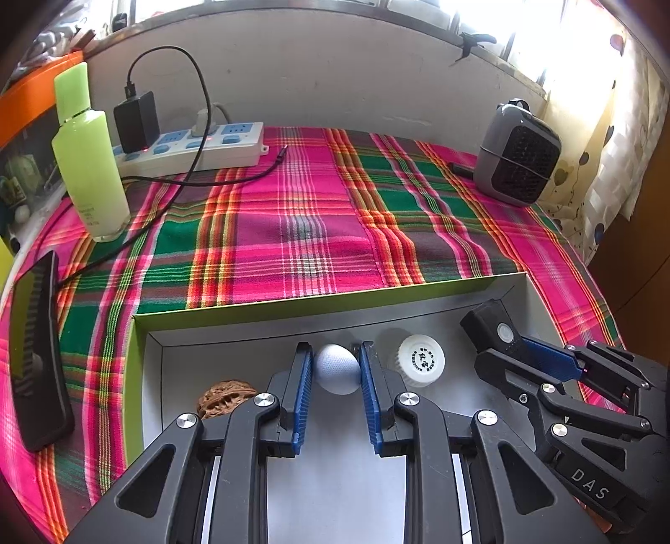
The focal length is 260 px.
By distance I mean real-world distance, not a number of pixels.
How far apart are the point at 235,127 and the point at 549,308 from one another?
38.2 cm

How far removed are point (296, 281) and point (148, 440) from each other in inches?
4.87

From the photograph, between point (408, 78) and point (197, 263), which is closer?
point (197, 263)

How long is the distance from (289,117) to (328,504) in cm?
48.0

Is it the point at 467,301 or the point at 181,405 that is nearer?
the point at 181,405

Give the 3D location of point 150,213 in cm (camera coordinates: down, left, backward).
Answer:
(-6.3, 16.4, -18.1)

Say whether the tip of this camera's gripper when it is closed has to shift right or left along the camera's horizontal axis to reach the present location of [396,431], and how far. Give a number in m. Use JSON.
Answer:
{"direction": "right", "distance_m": 0.019}

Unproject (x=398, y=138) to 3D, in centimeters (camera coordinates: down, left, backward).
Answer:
(-22.5, -9.7, -34.4)

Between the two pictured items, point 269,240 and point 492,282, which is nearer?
point 492,282

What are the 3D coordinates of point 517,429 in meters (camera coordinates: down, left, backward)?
(0.094, -0.117, -0.115)

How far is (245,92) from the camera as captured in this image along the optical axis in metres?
0.311

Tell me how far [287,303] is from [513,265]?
0.698ft

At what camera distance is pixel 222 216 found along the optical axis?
0.182m

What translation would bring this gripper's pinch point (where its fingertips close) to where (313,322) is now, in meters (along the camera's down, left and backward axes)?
(-0.016, 0.011, 0.004)

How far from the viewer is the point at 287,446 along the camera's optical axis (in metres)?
0.065

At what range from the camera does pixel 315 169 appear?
0.804ft

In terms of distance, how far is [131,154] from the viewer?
0.645 ft

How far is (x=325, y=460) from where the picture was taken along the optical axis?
0.101 metres

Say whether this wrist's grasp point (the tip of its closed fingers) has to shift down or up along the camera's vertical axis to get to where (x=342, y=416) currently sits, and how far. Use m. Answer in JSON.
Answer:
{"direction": "down", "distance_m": 0.030}

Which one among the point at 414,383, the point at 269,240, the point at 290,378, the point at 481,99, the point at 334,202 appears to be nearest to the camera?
the point at 290,378

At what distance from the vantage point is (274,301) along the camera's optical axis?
0.107m

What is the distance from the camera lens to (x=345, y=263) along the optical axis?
17.3cm

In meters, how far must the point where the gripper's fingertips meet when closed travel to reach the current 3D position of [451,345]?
0.074

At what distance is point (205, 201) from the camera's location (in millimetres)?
192

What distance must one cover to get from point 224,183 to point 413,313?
188 mm

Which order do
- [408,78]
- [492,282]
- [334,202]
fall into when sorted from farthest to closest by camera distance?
1. [408,78]
2. [334,202]
3. [492,282]

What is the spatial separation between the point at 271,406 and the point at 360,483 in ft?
0.222
